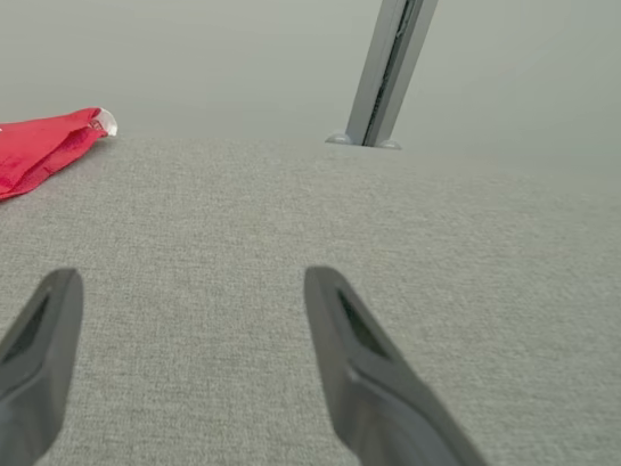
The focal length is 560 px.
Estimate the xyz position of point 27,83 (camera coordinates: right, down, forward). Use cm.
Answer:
(-36.8, -19.6, 67.9)

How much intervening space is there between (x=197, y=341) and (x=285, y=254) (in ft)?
0.257

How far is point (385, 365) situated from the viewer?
0.272 feet

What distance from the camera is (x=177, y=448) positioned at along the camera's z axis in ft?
0.618

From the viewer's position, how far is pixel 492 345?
0.268 m

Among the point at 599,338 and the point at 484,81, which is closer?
the point at 599,338

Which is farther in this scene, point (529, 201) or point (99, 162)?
point (529, 201)

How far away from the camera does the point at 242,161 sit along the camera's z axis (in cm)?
38.5

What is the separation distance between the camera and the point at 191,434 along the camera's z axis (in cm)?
19.4

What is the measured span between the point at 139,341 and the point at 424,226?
189 mm

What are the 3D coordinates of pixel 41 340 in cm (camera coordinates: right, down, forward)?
(-4.2, 1.7, 8.3)

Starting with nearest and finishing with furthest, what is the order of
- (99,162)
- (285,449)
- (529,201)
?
(285,449) → (99,162) → (529,201)

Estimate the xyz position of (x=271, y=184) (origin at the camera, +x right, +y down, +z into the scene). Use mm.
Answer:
(-25, -31, 360)

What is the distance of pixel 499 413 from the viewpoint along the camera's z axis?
236mm

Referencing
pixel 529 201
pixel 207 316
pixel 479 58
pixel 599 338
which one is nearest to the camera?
pixel 207 316

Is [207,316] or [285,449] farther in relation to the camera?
[207,316]

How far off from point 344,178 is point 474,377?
0.176 meters

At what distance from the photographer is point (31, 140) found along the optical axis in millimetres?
307

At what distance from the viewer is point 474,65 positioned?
77.6 centimetres

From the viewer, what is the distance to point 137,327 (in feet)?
0.744

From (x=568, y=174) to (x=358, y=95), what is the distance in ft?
1.110

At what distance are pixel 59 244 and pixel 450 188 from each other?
0.265 meters

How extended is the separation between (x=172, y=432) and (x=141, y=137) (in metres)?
0.254
